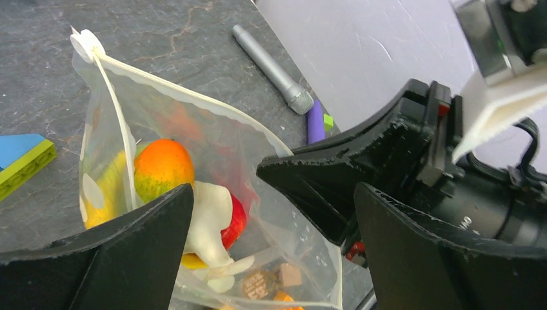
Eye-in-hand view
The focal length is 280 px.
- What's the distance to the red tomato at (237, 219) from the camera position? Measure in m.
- about 0.283 m
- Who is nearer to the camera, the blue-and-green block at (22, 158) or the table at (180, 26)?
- the blue-and-green block
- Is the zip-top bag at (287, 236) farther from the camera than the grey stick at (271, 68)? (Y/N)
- N
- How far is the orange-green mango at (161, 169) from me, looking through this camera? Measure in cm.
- about 22.4 cm
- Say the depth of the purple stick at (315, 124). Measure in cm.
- about 55.4 cm
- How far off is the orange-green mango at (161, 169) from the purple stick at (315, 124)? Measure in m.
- about 0.377 m
